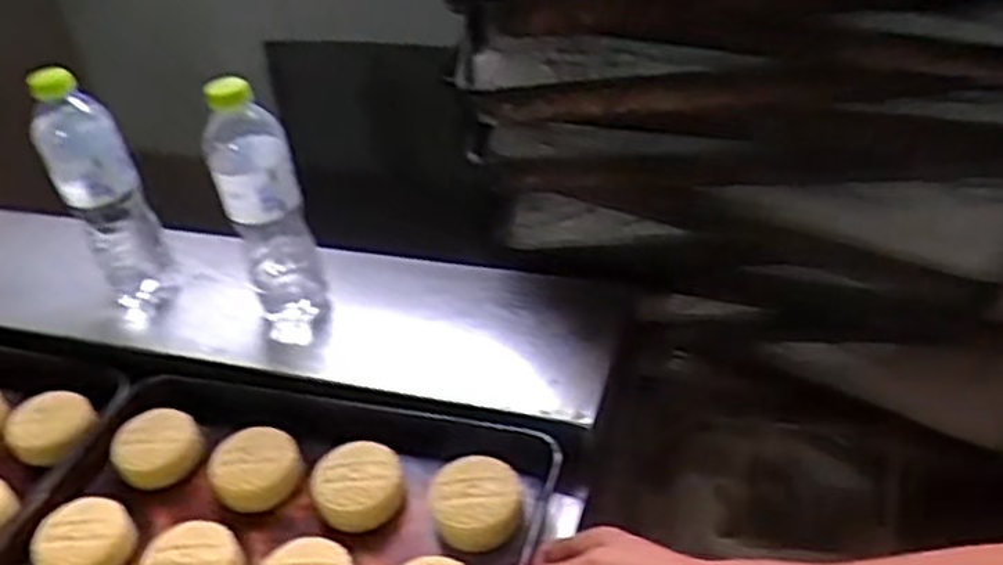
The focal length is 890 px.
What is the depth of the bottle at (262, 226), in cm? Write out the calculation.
Edge pixels: (222, 76), (310, 344)
Real size: about 23.4 cm
Size in pixels = sqrt((310 - 222)^2 + (344 - 76)^2) = 282 px
Depth = focal length * real size / size in pixels = 890 * 23.4 / 282 = 73.9 cm
